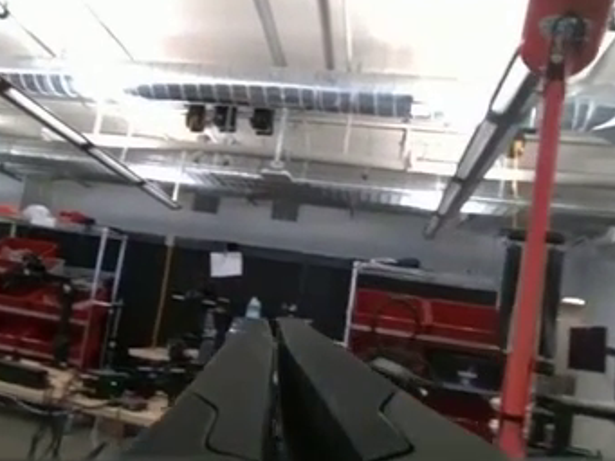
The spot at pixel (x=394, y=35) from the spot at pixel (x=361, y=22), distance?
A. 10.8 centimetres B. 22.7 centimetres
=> B
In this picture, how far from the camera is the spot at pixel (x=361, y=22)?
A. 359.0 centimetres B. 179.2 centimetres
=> A
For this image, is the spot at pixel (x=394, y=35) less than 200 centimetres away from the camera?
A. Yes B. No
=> B
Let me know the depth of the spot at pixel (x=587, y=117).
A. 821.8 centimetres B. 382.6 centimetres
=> B
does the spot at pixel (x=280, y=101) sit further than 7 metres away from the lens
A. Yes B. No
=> B
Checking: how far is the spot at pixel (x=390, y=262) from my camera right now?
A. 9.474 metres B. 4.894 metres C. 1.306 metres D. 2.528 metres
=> B
